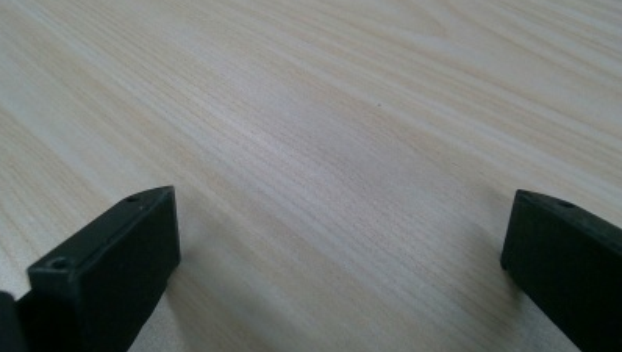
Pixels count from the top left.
Guess how far pixel column 422, row 268 is from the lens.
a. 3.8 inches b. 13.2 inches c. 7.1 inches
a
distance camera pixel column 383, row 340
a. 2.0 inches b. 3.5 inches
b
Next, the distance between pixel column 405, row 157 and pixel column 296, row 160.
a. 14.6 inches b. 3.1 inches c. 6.7 inches d. 1.4 inches
d
camera to pixel column 252, row 299 distance pls
a. 3.6 inches b. 1.7 inches
a
How far off is pixel column 300, row 125 from whoever took this picture?
a. 2.2 inches b. 9.8 inches c. 4.6 inches
c
Is it more than 3.6 inches from the camera to pixel column 405, row 157?
a. Yes b. No
a
